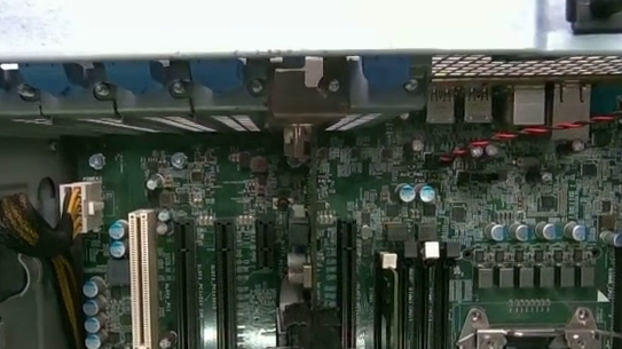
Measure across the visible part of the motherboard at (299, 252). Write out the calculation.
True size ≈ 27.2 cm
Edges: (83, 242), (617, 268)
Size in the image = √((617 − 83)² + (268 − 242)²) = 535 px
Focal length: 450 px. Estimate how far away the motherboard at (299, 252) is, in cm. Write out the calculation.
Depth = focal length × true size / size in the image = 450 × 27.2 / 535 = 22.9 cm
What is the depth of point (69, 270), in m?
0.215
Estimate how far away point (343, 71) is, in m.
0.116
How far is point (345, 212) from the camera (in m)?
0.227
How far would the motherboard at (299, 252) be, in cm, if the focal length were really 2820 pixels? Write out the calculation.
Depth = focal length × true size / size in the image = 2820 × 27.2 / 535 = 143.4 cm
